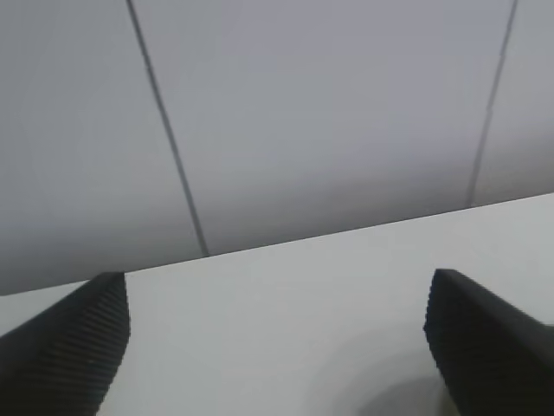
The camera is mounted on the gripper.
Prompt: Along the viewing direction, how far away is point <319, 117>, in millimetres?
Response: 500 millimetres.

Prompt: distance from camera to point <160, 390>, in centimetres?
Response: 39.2 centimetres.

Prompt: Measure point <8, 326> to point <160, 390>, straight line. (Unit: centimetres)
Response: 20.3 centimetres.

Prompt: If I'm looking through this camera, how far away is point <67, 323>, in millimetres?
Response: 92 millimetres.

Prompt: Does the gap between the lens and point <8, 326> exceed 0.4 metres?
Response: Yes.

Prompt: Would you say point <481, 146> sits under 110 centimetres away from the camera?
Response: Yes.

